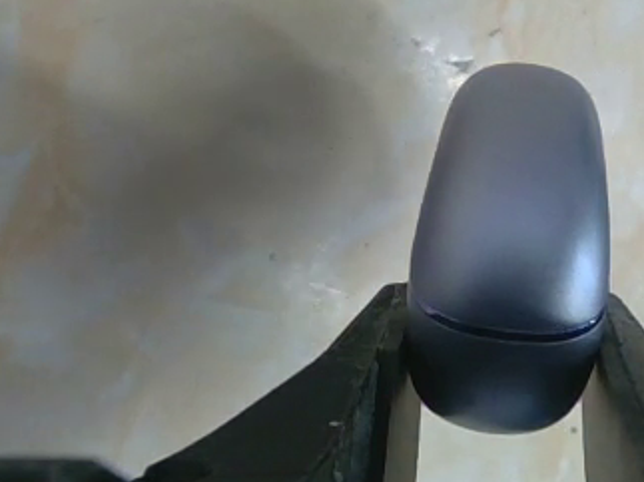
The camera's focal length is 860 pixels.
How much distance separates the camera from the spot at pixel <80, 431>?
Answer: About 149 mm from the camera.
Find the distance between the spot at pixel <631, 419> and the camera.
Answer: Around 87 mm.
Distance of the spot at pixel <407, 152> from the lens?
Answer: Close to 175 mm.
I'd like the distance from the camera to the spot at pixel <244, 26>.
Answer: Its depth is about 145 mm.
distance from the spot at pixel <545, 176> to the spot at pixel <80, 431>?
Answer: It comes to 87 mm.
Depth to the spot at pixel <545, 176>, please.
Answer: Somewhere near 110 mm.
